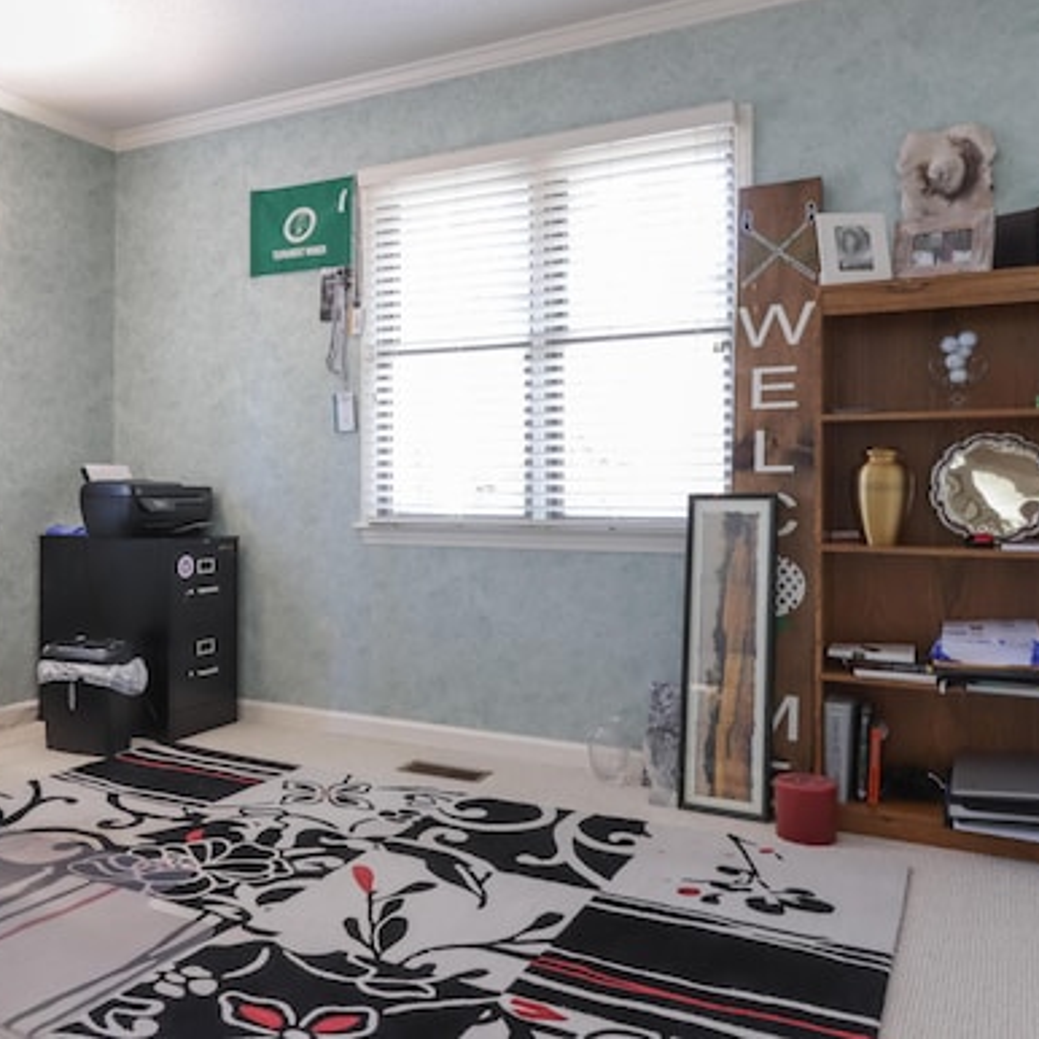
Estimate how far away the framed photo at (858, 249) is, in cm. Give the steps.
Endpoints: (817, 248), (890, 248)
Actual span ≈ 22.8 cm
Span in the image = 890 − 817 = 73 px
Focal length ≈ 990 px
Distance from the camera = focal length × actual span ÷ span in the image = 990 × 22.8 ÷ 73 = 309.2 cm
